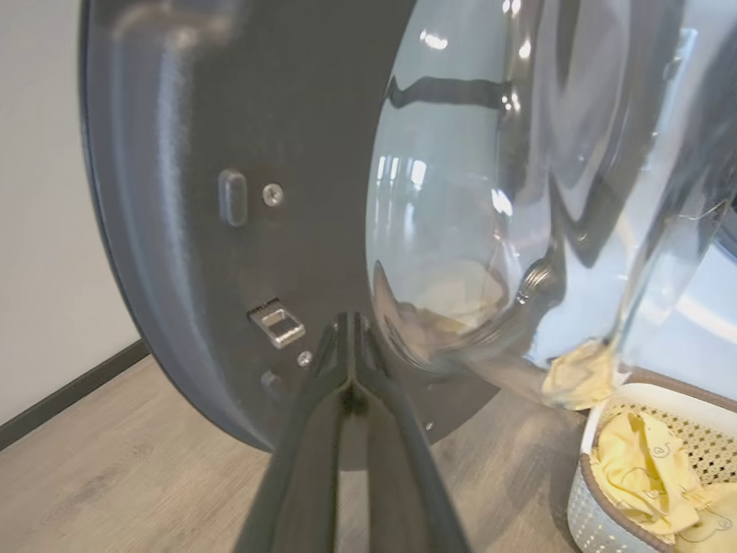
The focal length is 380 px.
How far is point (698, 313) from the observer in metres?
0.44

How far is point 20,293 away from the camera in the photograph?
625 millimetres

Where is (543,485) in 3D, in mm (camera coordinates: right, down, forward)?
(251, 300, 548)

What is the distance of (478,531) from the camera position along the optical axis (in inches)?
20.17

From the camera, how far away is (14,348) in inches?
25.26

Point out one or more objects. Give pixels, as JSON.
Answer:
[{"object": "small metal latch", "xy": [278, 323]}]

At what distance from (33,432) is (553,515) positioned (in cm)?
92.2

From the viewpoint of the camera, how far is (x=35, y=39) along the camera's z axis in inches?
20.60

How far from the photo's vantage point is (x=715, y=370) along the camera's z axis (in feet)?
1.51

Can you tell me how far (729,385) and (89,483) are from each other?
3.114 ft

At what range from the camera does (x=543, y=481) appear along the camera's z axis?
21.79 inches

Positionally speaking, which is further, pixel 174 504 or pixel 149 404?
pixel 149 404

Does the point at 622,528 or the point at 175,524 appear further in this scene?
the point at 175,524

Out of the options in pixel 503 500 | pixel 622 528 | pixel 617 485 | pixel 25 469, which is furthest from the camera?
pixel 25 469

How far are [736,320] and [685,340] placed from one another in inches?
2.18

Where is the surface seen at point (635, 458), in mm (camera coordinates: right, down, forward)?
(333, 228, 476)

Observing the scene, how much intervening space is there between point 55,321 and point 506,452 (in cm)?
84.1

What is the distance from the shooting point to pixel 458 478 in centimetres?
57.3
